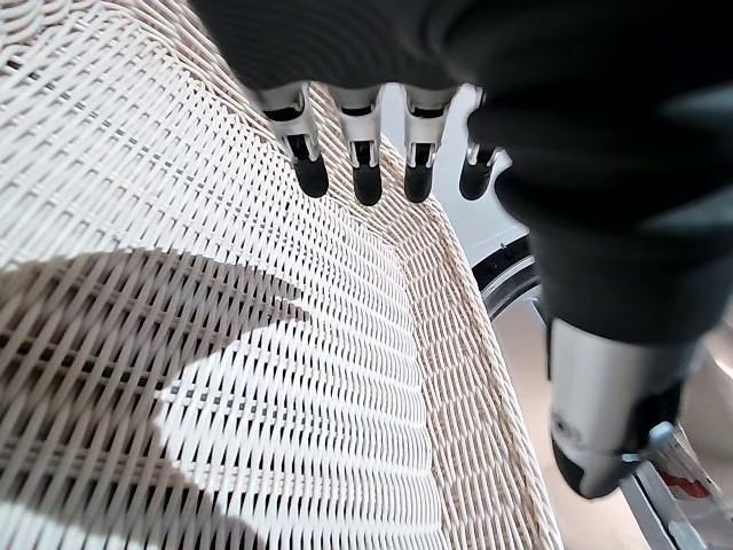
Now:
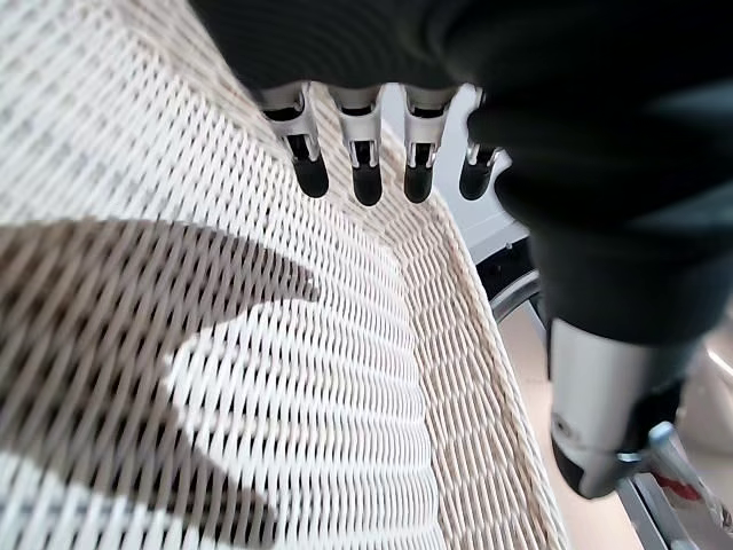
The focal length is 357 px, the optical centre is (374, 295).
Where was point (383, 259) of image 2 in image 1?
[388, 258]
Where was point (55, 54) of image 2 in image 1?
[134, 83]
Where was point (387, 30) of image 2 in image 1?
on the gripper
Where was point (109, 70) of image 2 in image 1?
[171, 96]
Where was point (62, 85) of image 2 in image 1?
[140, 105]
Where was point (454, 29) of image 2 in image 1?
on the gripper
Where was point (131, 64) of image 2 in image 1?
[185, 92]
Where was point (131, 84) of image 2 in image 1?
[186, 106]
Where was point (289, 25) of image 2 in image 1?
on the gripper
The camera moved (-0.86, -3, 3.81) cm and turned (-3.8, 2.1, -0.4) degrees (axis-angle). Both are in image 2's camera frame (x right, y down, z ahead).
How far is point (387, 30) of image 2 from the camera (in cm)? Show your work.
Match in image 1: it moves with the camera, so can't triangulate
Depth by eye ≈ 5.9 cm
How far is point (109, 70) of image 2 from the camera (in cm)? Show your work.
Match in image 1: (171, 96)
Lens distortion: small
Without the rotation = (171, 96) rotated by (3.8, -2.1, 0.4) degrees = (146, 57)
Shift in x = 146 - 109 = 37 px
Pixels from centre = 146 - 374 = -228 px
Depth = (focal length * move right - pixels from centre * move ahead) / shift = (357 * (-0.86) - (-228) * 3.81) / 37 = (-307.02 - (-868.68)) / 37 = 561.66 / 37 = 15.2 cm
